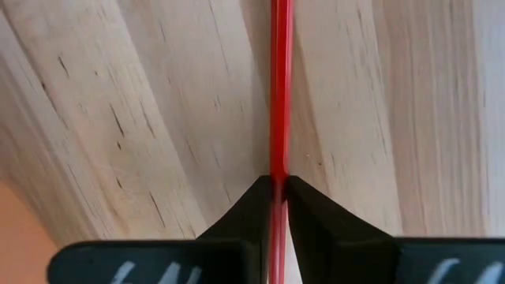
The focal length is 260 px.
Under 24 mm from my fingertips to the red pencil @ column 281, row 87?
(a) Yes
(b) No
b
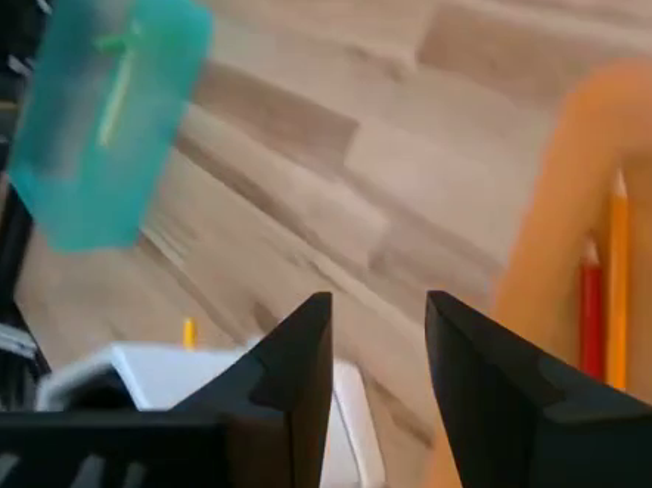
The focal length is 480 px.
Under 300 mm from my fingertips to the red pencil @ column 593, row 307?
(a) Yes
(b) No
a
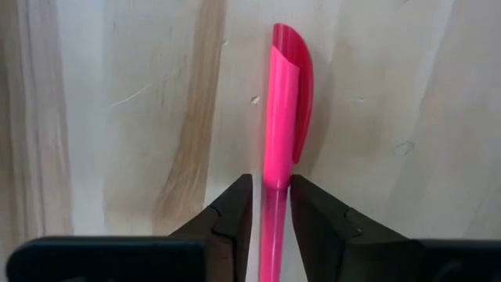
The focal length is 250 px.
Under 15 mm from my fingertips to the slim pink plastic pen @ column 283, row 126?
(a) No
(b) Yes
a
